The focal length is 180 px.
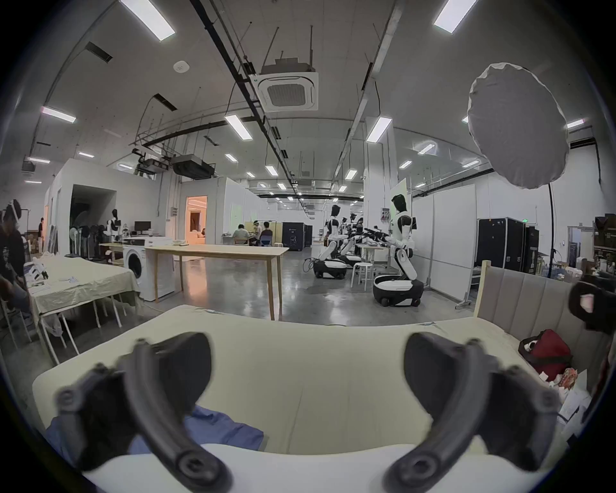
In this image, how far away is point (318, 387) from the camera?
476mm

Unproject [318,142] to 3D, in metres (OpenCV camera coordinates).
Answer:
(0.433, -4.560, 7.139)

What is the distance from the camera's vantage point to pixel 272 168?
22.468ft

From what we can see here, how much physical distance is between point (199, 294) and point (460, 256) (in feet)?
13.49

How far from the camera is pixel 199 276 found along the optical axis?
355.3cm

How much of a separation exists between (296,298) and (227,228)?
5307mm

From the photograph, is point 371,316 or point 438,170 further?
point 438,170

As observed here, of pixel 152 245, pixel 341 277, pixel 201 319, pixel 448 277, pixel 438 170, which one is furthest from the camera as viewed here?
pixel 438 170

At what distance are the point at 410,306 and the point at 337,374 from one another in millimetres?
2187

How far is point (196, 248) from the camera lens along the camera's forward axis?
188.2 centimetres

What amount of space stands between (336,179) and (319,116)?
3.57 m

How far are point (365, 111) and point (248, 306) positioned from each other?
6518mm

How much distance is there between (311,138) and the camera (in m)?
6.91

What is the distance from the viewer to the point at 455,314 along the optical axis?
180.4 centimetres

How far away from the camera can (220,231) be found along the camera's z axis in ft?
21.28

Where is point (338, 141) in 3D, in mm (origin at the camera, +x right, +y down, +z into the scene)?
(1294, -4504, 6859)

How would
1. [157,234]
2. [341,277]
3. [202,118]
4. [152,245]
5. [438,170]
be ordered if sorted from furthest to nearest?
[438,170]
[157,234]
[202,118]
[341,277]
[152,245]

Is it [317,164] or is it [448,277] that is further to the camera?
[317,164]

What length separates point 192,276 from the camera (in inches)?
136.76

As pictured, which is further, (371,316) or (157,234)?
(157,234)

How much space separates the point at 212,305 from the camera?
2.18 meters

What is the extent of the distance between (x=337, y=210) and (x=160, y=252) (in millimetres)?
3320

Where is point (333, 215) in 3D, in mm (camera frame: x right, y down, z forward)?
(537, -684, 3861)
